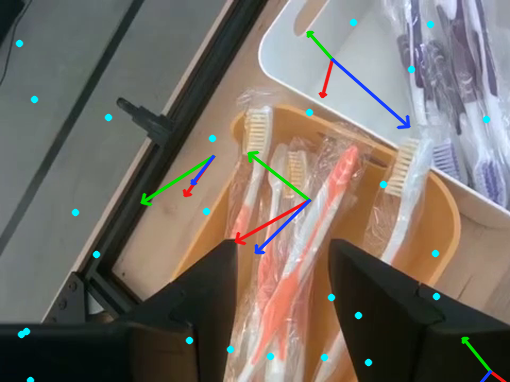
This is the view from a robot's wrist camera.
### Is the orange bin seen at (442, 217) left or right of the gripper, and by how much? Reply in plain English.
About 78 millimetres to the right.

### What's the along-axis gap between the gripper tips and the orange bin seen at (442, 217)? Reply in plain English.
Around 53 millimetres to go.

